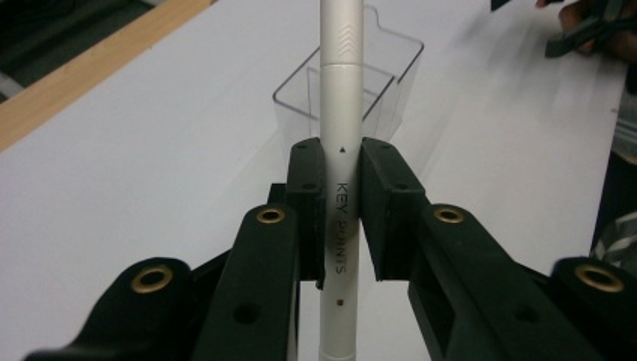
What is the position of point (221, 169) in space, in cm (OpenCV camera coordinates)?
(-9.2, -1.1, 31.0)

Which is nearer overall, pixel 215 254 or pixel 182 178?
pixel 215 254

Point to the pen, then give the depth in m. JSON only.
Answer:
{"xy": [340, 113], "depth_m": 0.104}

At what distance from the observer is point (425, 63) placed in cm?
38.5

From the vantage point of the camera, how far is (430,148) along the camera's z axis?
318 millimetres

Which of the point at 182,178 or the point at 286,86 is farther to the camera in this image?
the point at 182,178

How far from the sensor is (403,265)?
3.39 inches

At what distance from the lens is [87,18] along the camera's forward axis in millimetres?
1690

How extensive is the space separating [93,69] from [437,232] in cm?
49.0

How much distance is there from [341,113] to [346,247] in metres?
0.045

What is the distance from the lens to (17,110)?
37.9 cm

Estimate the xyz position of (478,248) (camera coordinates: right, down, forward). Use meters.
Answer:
(0.032, 0.014, 0.065)

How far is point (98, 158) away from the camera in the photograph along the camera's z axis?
12.61 inches

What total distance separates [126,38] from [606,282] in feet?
1.807

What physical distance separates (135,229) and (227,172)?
92 millimetres

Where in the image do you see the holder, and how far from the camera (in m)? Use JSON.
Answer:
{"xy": [391, 83], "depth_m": 0.220}

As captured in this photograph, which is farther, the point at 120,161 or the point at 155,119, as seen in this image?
the point at 155,119

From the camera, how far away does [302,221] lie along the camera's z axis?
0.081m

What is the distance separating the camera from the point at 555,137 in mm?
322
